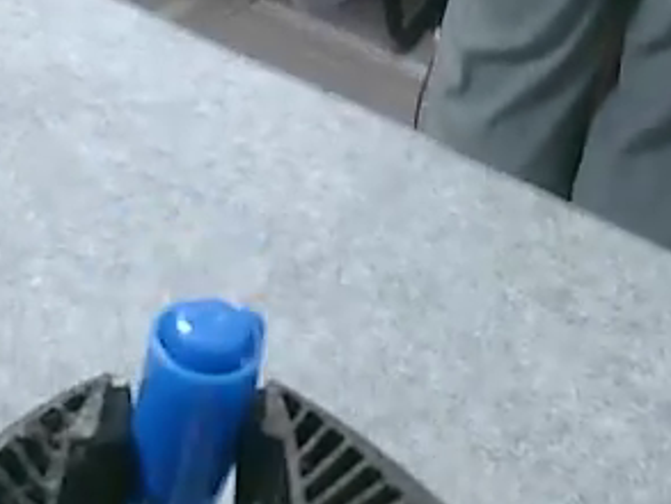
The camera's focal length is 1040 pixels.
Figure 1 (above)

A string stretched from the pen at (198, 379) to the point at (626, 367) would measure 372 millimeters.
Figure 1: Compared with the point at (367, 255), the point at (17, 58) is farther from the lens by 86 millimeters.
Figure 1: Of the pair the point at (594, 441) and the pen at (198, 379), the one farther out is the point at (594, 441).
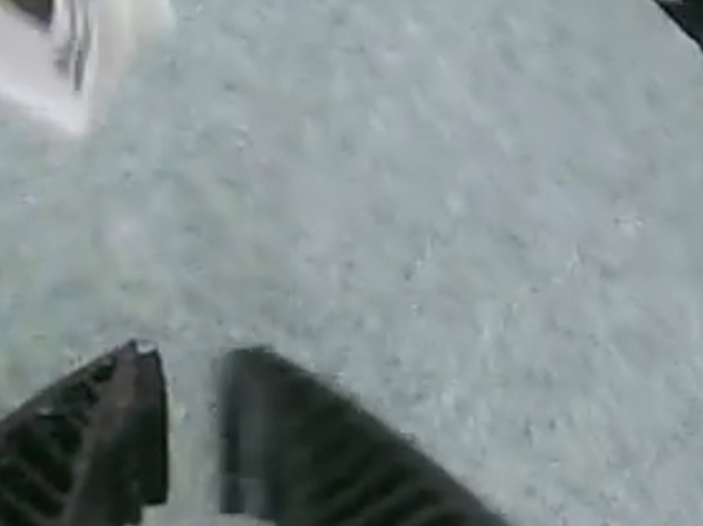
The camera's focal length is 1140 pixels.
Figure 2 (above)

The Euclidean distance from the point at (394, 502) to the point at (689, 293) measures 360 millimeters.
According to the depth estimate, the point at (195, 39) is 356 millimeters from the camera.
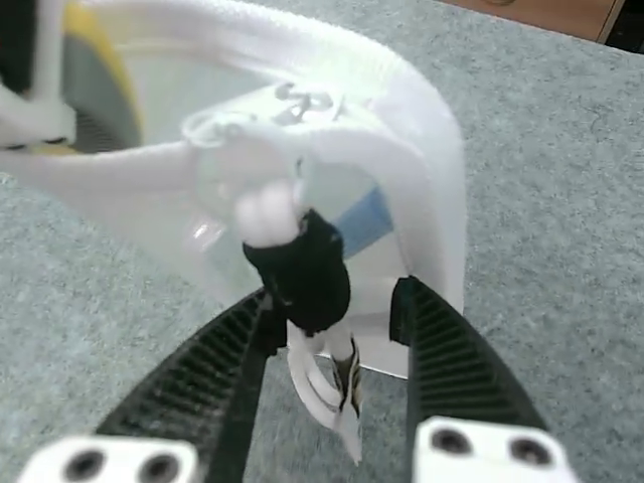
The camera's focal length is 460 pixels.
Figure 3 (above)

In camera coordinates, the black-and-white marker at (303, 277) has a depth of 120 millimeters.
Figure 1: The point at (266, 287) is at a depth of 478 millimeters.
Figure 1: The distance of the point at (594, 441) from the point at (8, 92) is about 354 millimeters.
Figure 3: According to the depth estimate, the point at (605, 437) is 230 millimeters from the camera.
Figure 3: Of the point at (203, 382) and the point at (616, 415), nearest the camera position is the point at (203, 382).
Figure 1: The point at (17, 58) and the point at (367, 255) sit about 245 millimeters from each other.
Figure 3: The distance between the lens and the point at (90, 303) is 306 millimeters.
